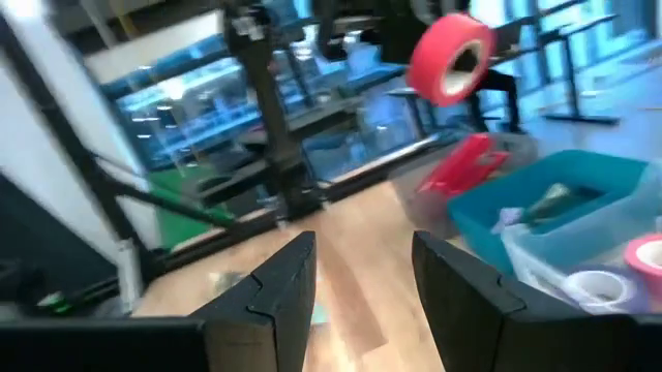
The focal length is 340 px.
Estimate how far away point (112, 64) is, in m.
3.467
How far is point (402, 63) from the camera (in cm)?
28.4
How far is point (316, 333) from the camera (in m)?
0.393
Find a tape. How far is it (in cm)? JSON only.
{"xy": [449, 63], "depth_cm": 22.9}
